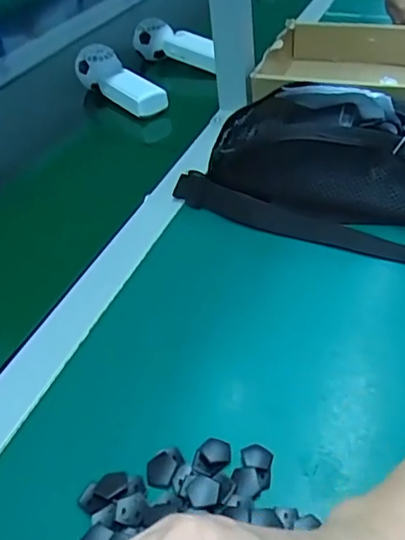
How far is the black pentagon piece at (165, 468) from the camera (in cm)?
33.1
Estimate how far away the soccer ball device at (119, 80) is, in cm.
74.9
